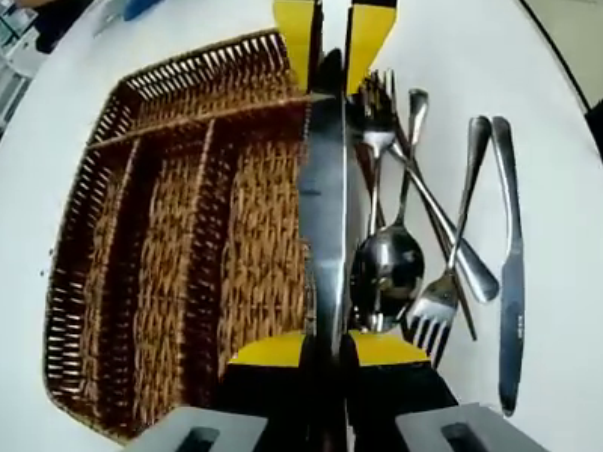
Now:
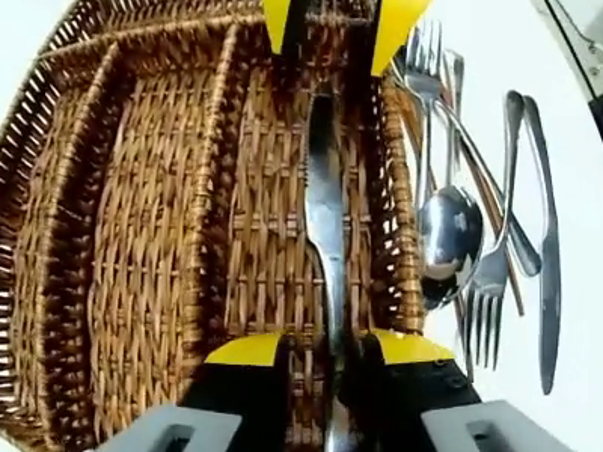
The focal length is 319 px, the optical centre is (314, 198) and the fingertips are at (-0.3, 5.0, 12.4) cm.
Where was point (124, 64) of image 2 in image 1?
[148, 151]
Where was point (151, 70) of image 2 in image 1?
[171, 152]
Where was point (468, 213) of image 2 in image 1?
[412, 247]
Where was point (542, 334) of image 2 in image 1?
[502, 357]
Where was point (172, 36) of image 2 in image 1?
[177, 130]
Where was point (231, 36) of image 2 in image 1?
[210, 130]
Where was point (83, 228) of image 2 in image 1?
[129, 271]
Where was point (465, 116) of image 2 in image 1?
[421, 153]
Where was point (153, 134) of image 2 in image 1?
[174, 203]
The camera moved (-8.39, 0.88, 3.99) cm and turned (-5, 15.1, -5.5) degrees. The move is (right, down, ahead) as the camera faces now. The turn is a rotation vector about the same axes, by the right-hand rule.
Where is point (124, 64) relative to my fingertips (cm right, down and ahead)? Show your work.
Same point in image 1: (148, 151)
Lens distortion: too large to triangulate
Depth ≈ 17.2 cm
Right of the camera ≈ -12.8 cm
Down from the camera ≈ -9.0 cm
Offset = (right, down, depth) − fingertips = (-12.8, -9.0, 17.2) − (-0.3, 5.0, 12.4) = (-12.5, -14.0, 4.8) cm
Between the fingers? no
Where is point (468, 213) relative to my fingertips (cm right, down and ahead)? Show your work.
Same point in image 1: (412, 247)
Lens distortion: large, but it has little effect on this depth
Corrected for the turn = (412, 247) rotated by (5, -15.1, 5.5) degrees = (321, 222)
Disparity in x = 321 − 468 = -147 px
Pixels from centre = 321 − 314 = 7 px
Depth = (focal length × move right − pixels from centre × move ahead) / disparity = (319 × (-8.39) − 7 × 3.99) / (-147) = (-2676.41 − 27.93) / (-147) = -2704.34 / (-147) = 18.4 cm
Right of the camera ≈ 9.6 cm
Down from the camera ≈ 0.9 cm
Offset = (right, down, depth) − fingertips = (9.6, 0.9, 18.4) − (-0.3, 5.0, 12.4) = (9.9, -4.1, 6.0) cm
Between the fingers? no
